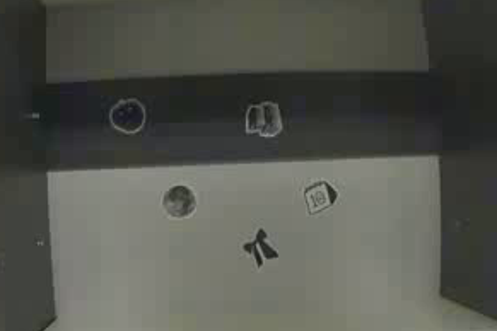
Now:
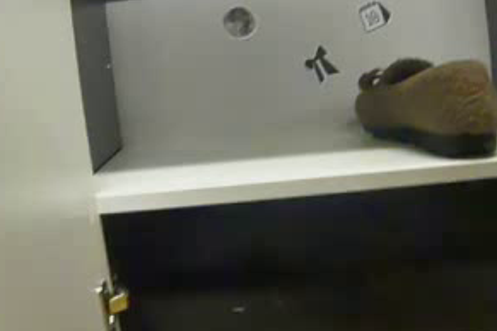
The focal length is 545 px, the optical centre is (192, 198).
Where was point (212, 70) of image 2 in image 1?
[148, 253]
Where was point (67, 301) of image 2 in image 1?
out of view
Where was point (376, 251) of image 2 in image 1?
out of view
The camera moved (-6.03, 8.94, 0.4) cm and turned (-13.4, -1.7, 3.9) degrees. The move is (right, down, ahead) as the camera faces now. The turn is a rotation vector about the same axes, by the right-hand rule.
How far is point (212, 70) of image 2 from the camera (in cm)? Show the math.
Match in image 1: (148, 253)
Lens distortion: too large to triangulate
Depth ≈ 64.6 cm
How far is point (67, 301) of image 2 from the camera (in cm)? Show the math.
Match in image 1: out of view, so can't triangulate
Depth ≈ 33.3 cm
